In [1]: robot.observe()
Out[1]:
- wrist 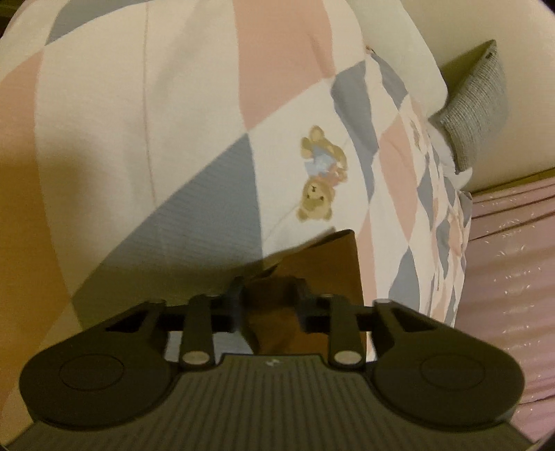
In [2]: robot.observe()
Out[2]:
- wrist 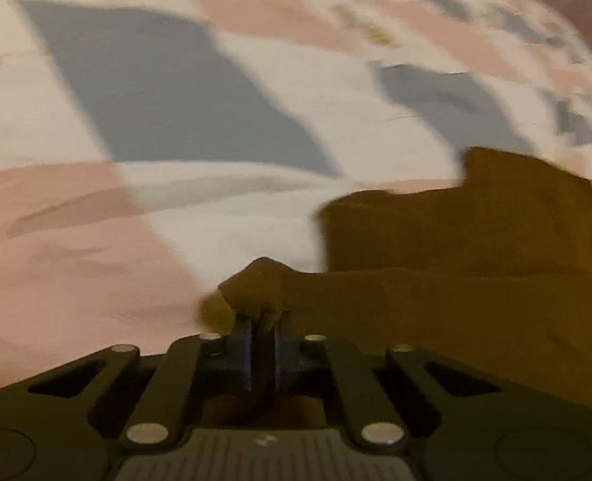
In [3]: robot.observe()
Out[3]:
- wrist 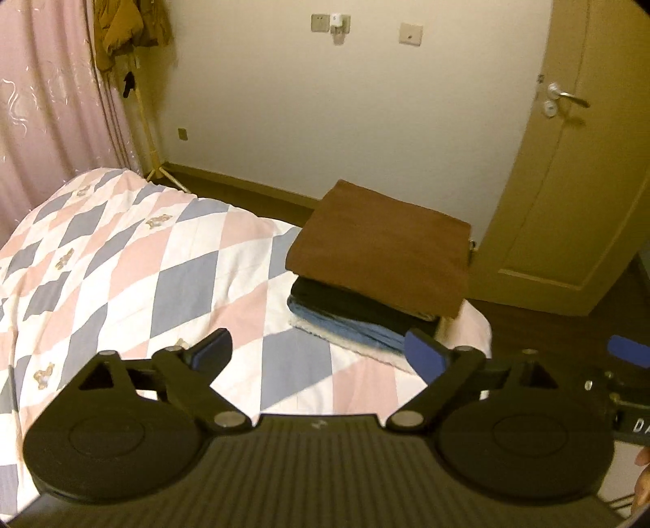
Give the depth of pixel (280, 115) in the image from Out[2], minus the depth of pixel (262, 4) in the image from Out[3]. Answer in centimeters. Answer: -81.9 cm
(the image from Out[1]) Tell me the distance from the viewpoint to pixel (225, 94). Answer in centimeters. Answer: 14.1 cm
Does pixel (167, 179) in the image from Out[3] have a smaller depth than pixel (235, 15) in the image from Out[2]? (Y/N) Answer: N
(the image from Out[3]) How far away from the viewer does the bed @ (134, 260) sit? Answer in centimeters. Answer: 58.4 cm
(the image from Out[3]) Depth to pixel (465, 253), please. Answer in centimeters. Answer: 43.2 cm
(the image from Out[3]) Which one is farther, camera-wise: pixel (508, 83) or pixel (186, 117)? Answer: Pixel (186, 117)
